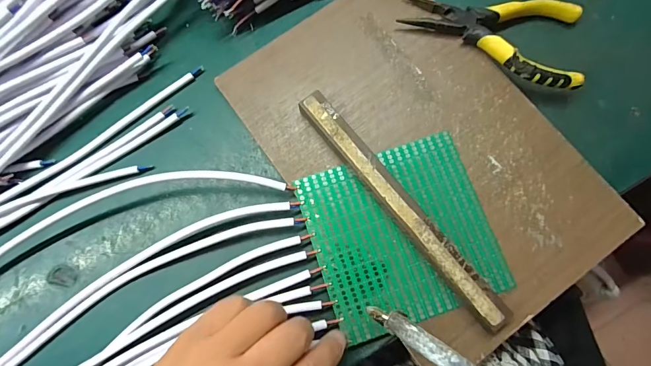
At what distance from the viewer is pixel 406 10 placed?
1.050ft

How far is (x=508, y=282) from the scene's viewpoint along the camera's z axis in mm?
270

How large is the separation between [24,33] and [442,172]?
33.7cm

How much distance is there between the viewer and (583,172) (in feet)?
0.94

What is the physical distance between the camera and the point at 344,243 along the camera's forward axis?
0.920ft

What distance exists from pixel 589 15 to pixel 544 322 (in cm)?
29.8

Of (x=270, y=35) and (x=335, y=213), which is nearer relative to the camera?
(x=335, y=213)

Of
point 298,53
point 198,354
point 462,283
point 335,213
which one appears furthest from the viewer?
point 298,53

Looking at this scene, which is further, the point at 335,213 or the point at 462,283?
the point at 335,213

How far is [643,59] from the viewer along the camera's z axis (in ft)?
1.03

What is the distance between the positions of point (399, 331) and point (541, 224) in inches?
5.77

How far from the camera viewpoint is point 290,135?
30.1cm

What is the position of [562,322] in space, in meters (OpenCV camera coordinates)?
(0.249, 0.147, 0.384)

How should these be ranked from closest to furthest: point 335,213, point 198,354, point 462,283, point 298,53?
point 198,354 < point 462,283 < point 335,213 < point 298,53

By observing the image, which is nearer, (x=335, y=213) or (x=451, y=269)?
(x=451, y=269)

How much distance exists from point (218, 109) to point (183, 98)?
0.03 m

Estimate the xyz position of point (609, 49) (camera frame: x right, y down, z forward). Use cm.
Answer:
(24.7, -11.6, 31.8)

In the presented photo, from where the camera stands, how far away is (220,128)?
30.9cm

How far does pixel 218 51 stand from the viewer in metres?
0.33

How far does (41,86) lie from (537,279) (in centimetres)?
40.5

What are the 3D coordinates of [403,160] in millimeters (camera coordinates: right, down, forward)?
(62, -18, 293)

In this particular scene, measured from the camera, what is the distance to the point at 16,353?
0.27 m

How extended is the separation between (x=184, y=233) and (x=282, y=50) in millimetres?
173
